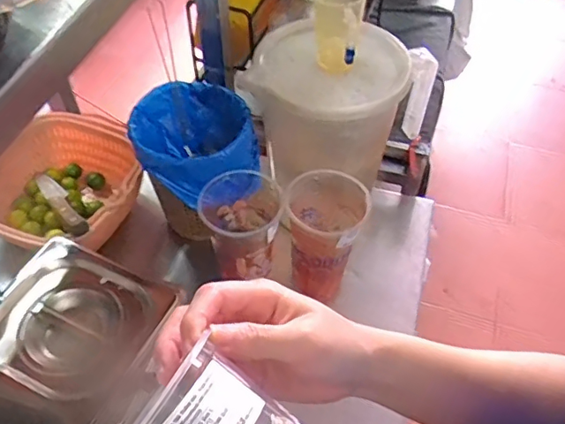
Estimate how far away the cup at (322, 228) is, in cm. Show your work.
Opposite edges: (341, 171), (295, 288)
Physical span ≈ 15.3 cm
Apparent span = √((341 − 295)² + (288 − 171)²) = 126 px
Focal length ≈ 530 px
Distance = focal length × physical span / apparent span = 530 × 15.3 / 126 = 64.4 cm
